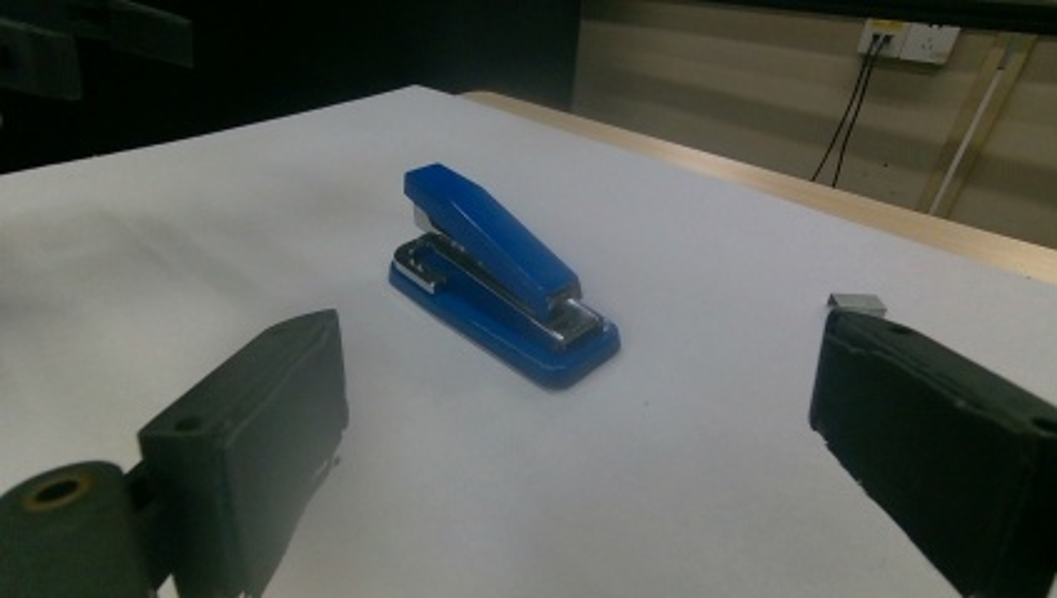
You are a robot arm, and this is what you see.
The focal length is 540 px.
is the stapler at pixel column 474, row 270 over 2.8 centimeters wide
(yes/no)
yes
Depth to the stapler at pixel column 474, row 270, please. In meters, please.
around 0.270 meters
